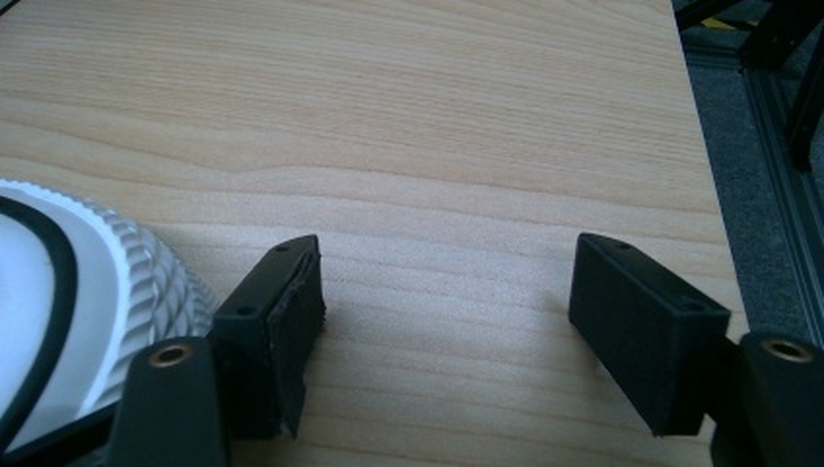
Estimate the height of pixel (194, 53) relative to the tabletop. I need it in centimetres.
0.0
